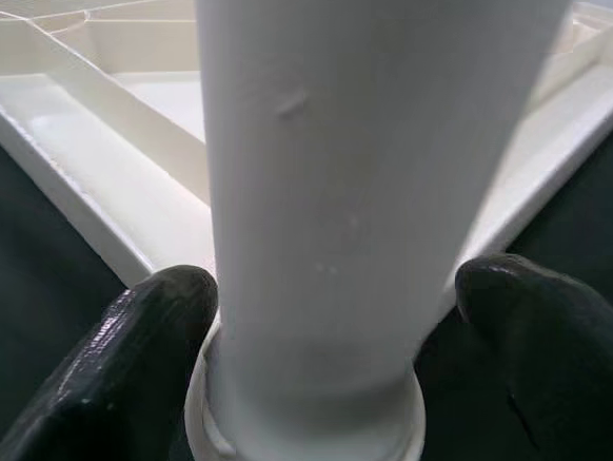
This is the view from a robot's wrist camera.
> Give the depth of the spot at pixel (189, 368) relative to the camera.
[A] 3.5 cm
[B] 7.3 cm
B
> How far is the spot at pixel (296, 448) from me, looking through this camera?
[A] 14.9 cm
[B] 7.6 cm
B
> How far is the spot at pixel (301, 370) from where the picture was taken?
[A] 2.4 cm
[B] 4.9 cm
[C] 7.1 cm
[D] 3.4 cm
C
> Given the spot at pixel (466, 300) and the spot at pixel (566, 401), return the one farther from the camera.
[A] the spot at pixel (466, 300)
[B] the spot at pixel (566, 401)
A
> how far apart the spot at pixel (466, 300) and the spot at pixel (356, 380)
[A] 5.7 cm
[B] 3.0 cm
B
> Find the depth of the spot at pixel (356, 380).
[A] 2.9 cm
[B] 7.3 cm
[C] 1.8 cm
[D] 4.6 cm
B
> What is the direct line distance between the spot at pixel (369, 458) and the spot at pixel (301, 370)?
2.3 cm
